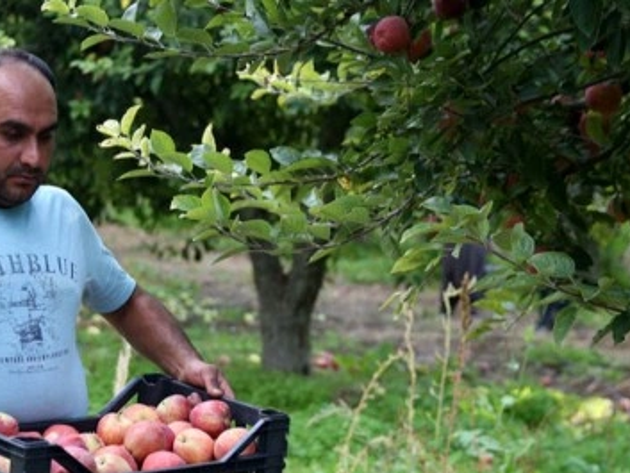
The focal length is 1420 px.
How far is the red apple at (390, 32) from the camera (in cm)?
285.4
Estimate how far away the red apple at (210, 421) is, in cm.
292.8
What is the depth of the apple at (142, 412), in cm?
295.9
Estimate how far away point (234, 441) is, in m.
2.78
